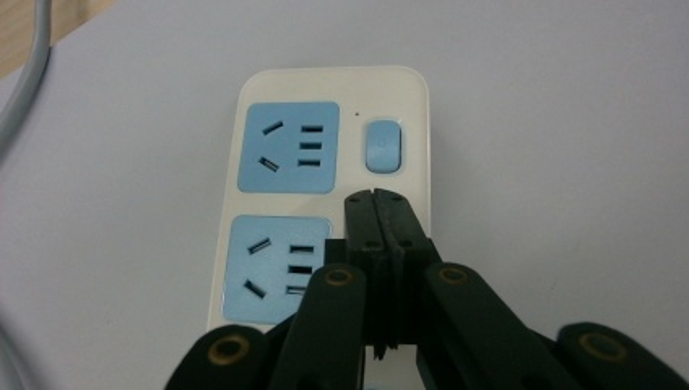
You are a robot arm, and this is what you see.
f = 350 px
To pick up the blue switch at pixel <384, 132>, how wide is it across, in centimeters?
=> 1.1 centimeters
